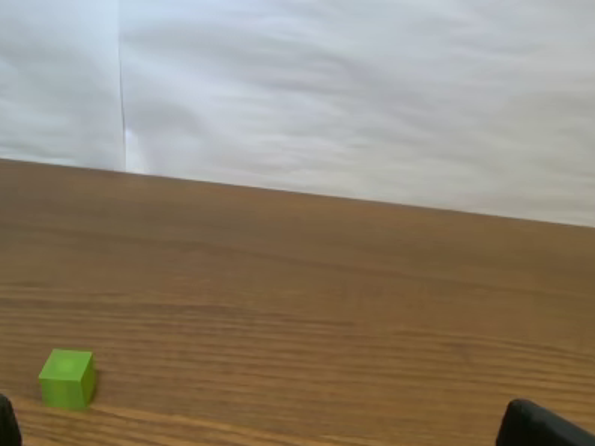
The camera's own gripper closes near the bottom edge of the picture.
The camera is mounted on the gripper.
Query: What's the approach-axis offset to the green cube from the fingertips?
Result: 6.4 inches.
Query: Does the green cube lie on the left-hand or right-hand side of the gripper?
Result: Left.
